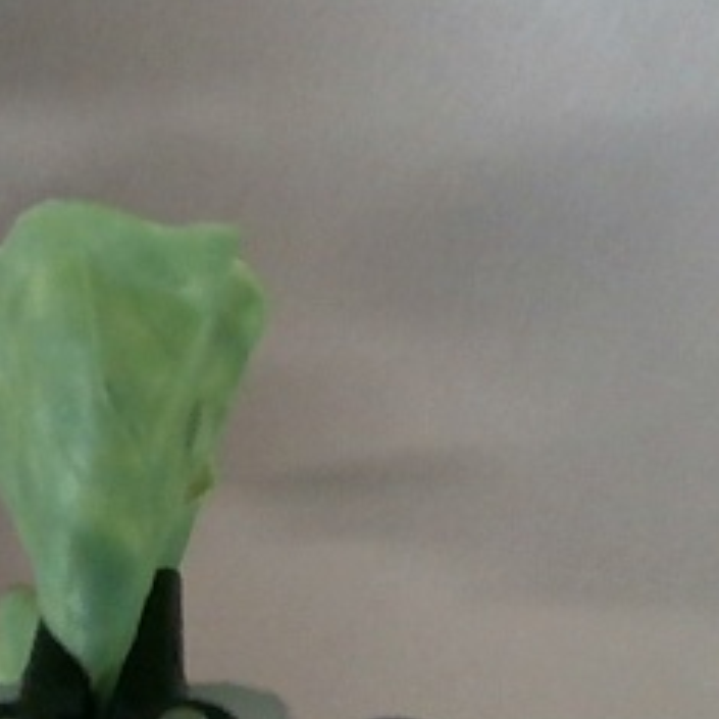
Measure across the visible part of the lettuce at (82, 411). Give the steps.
Real span ~ 5.2 cm
Edge pixels: (45, 627), (118, 208)
Apparent span = sqrt((118 - 45)**2 + (627 - 208)**2) = 425 px
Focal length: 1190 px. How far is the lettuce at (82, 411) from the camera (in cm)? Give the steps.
Depth = focal length * real span / apparent span = 1190 * 5.2 / 425 = 14.6 cm
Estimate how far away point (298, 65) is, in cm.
23.8
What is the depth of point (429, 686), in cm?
26.6
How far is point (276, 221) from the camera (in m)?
0.245
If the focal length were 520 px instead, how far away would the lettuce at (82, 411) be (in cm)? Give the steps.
Depth = focal length * real span / apparent span = 520 * 5.2 / 425 = 6.4 cm
